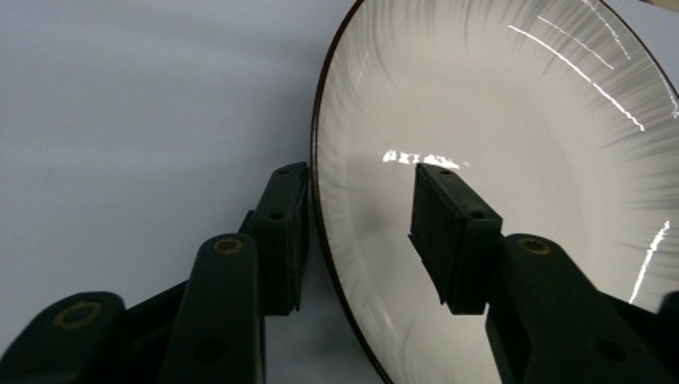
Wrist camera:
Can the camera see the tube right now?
no

Give a pixel on a plate, and its distance along the optical axis in inches.
(495, 120), 5.8 in

